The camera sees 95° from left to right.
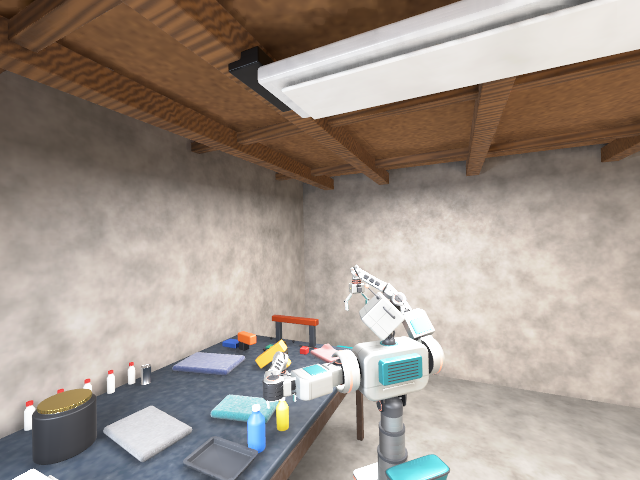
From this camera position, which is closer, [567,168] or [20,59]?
[20,59]

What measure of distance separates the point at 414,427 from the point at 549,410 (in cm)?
160.2

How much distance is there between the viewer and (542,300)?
361.7 centimetres

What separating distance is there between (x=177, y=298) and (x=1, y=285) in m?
1.197

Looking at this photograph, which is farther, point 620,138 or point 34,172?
point 620,138

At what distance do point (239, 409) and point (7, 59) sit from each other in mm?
2134

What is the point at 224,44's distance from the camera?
125.8cm

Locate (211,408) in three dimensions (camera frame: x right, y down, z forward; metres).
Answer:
(-0.710, 1.102, 1.905)

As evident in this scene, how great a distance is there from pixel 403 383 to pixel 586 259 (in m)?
3.350

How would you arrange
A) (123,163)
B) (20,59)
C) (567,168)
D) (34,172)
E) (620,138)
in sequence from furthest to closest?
(567,168) > (620,138) > (123,163) > (34,172) > (20,59)

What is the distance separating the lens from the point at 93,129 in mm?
2115

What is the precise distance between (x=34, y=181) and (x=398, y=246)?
3.921 metres

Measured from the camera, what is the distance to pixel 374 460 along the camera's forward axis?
2553mm

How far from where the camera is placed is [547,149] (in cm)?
355.8

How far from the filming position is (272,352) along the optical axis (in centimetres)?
246.9

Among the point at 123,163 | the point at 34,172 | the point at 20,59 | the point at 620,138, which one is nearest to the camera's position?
the point at 20,59

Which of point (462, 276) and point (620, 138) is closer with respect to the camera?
point (620, 138)

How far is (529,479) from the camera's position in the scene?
2320mm

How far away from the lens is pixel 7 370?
1685mm

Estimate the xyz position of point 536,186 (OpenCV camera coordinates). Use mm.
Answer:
(2707, -669, 3640)

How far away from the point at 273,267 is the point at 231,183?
4.427 feet

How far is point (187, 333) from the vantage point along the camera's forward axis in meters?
2.815

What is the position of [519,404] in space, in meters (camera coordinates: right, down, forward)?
(2.308, 1.903, 3.368)
